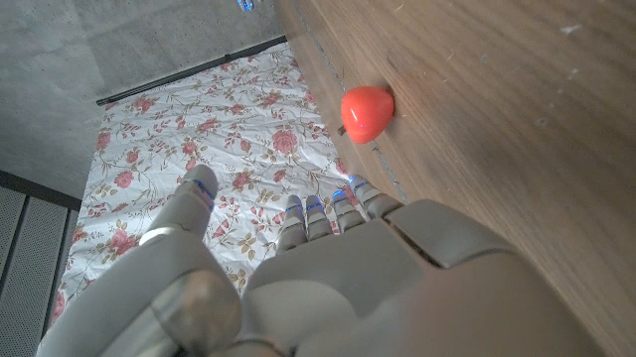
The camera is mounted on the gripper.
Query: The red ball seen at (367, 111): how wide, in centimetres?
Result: Around 5.8 centimetres across.
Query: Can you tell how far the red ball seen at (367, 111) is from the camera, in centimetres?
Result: Looks like 23.7 centimetres.
